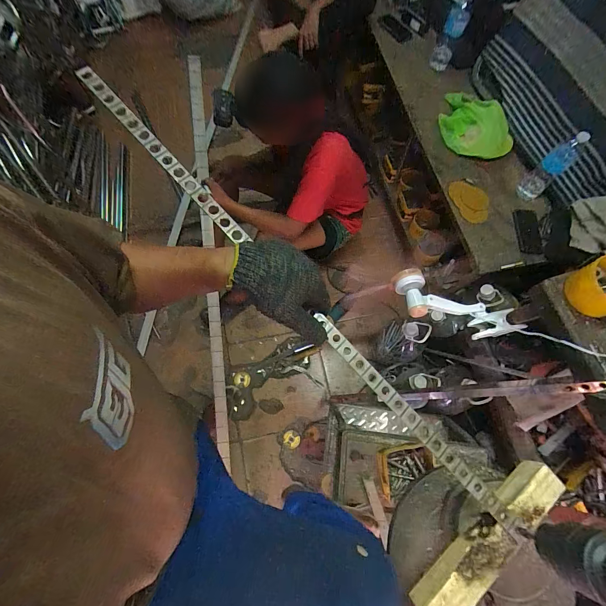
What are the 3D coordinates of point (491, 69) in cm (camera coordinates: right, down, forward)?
(65.1, -80.8, 111.0)

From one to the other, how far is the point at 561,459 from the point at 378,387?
79.7cm

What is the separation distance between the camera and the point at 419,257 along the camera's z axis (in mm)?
1333

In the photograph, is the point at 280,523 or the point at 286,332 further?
the point at 286,332

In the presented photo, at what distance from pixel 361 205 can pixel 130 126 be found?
0.896 m

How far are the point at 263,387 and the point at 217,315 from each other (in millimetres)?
426

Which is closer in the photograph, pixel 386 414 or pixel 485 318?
pixel 485 318

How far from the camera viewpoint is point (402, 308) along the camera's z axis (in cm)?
142.7

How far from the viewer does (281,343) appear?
1381 millimetres

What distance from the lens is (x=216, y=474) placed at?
56.0 cm

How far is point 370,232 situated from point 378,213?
9.4cm

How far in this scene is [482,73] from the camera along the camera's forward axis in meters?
1.097

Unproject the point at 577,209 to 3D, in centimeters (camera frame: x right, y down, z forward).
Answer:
(85.6, -29.1, 100.0)

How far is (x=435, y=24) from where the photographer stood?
3.449 feet

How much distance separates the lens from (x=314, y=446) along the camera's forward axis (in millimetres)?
1267

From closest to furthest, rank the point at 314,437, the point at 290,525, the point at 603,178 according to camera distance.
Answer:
the point at 290,525, the point at 603,178, the point at 314,437

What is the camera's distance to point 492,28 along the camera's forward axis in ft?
3.419

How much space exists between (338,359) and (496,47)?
122.4 cm

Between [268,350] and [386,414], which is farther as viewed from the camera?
[268,350]

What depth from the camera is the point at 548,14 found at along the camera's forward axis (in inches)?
36.46

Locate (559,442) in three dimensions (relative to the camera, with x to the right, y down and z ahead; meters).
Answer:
(0.678, 0.367, 0.846)

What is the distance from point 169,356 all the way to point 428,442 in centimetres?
121.8

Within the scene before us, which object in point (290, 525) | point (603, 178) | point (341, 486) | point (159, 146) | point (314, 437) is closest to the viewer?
point (159, 146)
